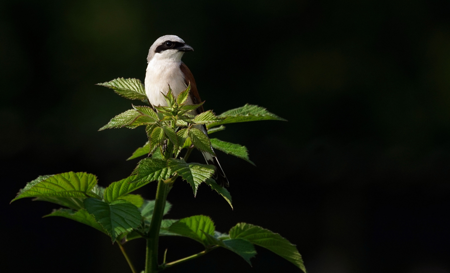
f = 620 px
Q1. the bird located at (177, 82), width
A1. ~5.3 cm

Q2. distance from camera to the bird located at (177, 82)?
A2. ~66.0 cm

